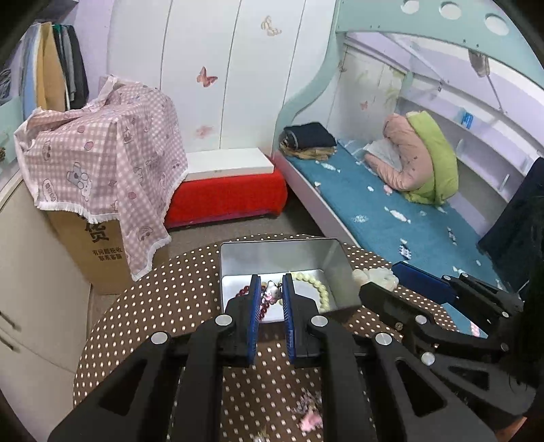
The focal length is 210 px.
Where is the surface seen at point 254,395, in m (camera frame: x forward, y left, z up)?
(0.163, 0.019, -0.170)

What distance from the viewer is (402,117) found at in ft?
3.624

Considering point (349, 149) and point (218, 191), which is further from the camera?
point (349, 149)

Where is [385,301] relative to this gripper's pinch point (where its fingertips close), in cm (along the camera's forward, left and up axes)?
(-2.3, -6.7, -0.9)

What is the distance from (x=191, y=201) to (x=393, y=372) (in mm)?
1188

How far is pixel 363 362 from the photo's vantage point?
64mm

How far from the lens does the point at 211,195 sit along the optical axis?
1138mm

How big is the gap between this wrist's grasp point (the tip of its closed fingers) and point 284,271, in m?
0.152

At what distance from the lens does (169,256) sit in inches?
43.41

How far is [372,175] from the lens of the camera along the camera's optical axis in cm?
128.0

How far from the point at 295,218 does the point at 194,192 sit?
0.741 m

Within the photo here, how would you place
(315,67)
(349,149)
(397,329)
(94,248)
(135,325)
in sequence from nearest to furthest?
(397,329), (135,325), (94,248), (315,67), (349,149)

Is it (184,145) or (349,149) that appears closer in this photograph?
(184,145)

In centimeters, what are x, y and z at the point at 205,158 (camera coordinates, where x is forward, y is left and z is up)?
(119.9, 41.9, 42.4)

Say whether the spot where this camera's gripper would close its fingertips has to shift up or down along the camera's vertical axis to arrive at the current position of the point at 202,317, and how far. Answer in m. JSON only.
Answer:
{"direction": "down", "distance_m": 0.070}

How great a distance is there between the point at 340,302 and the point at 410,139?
1.314m

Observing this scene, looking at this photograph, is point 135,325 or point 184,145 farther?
point 184,145

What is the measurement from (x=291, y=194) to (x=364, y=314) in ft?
4.526

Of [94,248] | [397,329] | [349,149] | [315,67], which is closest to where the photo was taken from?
[397,329]

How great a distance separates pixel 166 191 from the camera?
0.900 meters

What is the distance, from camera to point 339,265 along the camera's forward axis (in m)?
0.246

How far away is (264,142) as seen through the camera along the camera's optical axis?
1.422 meters

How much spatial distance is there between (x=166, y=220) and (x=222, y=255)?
105.6cm

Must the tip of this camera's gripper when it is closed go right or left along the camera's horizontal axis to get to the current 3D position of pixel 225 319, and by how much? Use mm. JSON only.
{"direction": "left", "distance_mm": 20}

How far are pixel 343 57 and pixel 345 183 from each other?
0.977 meters

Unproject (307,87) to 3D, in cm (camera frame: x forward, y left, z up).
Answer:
(118.9, -23.6, 95.6)

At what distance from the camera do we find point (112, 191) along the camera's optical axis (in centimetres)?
48.9
